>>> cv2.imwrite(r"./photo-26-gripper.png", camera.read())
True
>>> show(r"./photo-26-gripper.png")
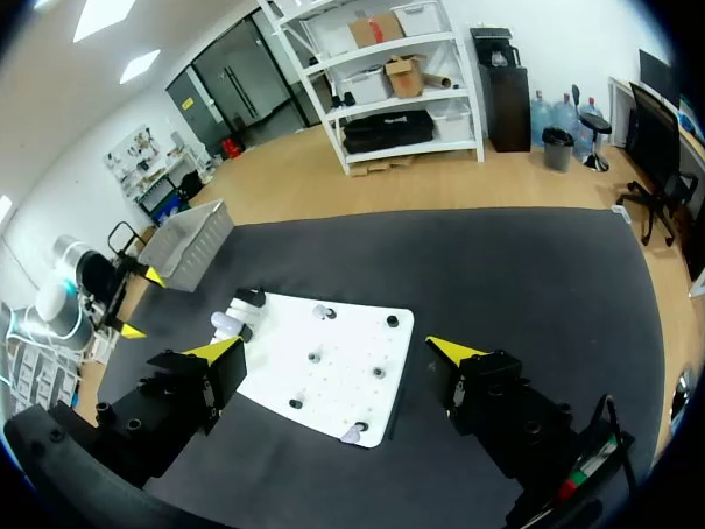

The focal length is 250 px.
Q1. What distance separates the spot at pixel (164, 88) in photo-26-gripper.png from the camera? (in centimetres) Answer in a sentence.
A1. It's about 288.4 centimetres away.

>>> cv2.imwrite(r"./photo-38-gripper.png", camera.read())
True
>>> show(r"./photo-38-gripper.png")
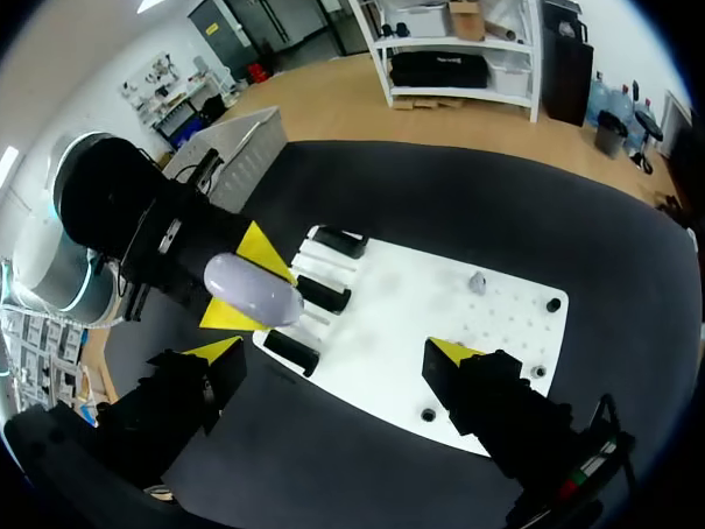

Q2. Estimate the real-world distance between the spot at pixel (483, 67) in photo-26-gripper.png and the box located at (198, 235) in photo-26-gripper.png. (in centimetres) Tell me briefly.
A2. Somewhere around 208.1 centimetres.

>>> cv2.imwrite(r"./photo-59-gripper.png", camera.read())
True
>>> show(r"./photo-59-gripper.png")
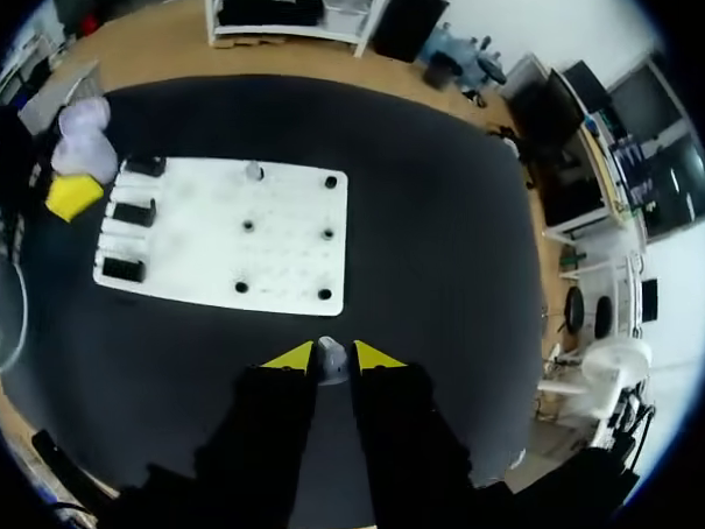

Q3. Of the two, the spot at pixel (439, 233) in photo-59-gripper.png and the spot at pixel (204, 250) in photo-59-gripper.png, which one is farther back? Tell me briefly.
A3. The spot at pixel (439, 233) in photo-59-gripper.png, by depth.

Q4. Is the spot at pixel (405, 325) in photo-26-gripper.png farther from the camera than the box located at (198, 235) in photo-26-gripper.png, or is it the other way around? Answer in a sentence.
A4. The box located at (198, 235) in photo-26-gripper.png is farther.

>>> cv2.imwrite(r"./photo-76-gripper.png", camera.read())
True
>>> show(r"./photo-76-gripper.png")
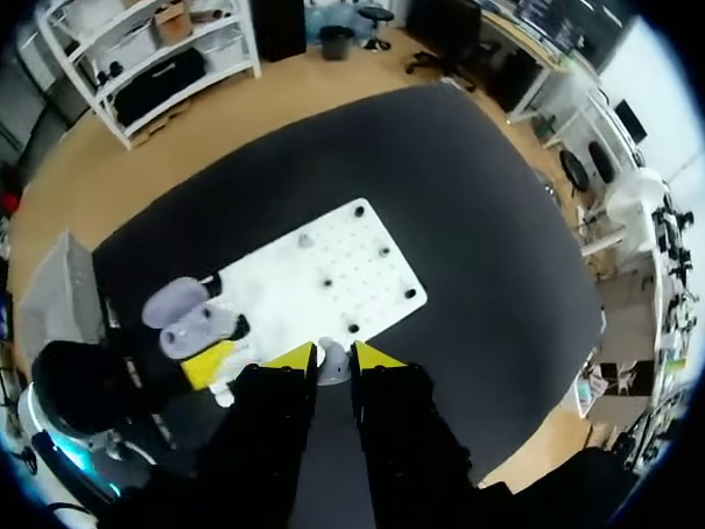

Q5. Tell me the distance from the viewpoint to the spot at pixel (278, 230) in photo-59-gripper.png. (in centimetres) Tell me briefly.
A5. Estimated at 24.1 centimetres.

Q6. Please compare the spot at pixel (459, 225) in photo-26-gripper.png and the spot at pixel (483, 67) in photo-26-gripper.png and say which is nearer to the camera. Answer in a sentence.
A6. The spot at pixel (459, 225) in photo-26-gripper.png is in front.

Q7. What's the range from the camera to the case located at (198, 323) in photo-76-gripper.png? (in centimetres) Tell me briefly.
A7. Somewhere near 12.5 centimetres.

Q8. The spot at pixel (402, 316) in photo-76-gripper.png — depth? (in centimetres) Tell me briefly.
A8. Around 29.3 centimetres.

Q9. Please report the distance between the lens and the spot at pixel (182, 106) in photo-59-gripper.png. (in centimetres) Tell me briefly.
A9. Estimated at 23.4 centimetres.

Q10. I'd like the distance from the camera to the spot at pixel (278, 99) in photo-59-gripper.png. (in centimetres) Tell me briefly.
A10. Maybe 27.6 centimetres.

